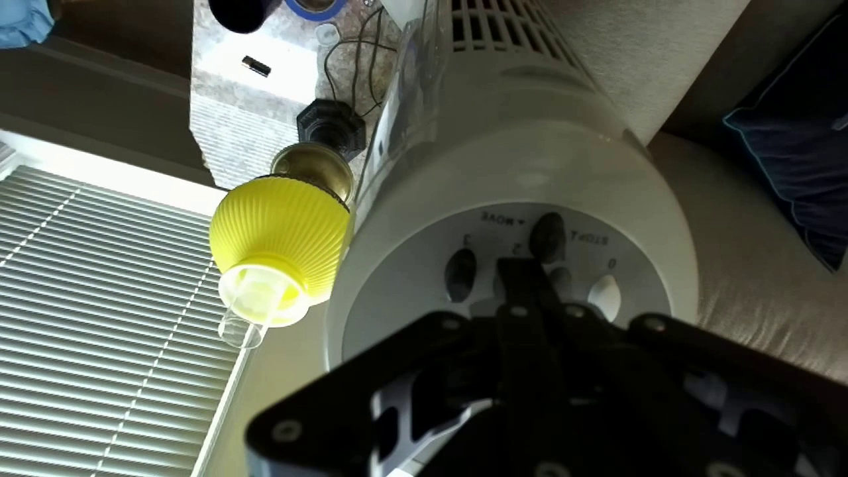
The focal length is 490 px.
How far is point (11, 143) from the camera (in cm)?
102.1
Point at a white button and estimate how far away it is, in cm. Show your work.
Pixel: (605, 293)
Edges: (595, 283), (619, 307)
Size in the image = √((619 - 595)² + (307 - 283)²) = 34 px
True size ≈ 1.1 cm
Distance from the camera = focal length × true size / size in the image = 490 × 1.1 / 34 = 15.9 cm
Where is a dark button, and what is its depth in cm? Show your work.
Pixel: (460, 270)
Edges: (460, 250), (460, 301)
Size in the image = 301 - 250 = 51 px
True size ≈ 1.7 cm
Distance from the camera = focal length × true size / size in the image = 490 × 1.7 / 51 = 16.3 cm
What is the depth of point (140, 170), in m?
1.05
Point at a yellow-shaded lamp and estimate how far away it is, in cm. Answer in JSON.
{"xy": [278, 227], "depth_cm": 59.7}
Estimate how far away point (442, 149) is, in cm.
14.7
